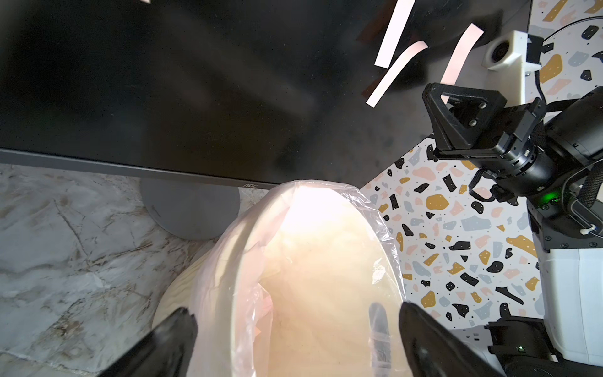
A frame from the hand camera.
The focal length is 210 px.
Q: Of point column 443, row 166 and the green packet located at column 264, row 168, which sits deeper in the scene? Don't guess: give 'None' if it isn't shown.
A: None
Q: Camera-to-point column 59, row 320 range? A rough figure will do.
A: 270mm.
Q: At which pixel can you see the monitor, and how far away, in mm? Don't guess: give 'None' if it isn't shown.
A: column 163, row 81, 156mm
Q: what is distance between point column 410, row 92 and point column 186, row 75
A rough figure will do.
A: 261mm.
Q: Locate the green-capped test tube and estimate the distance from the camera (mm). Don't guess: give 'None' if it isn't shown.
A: None
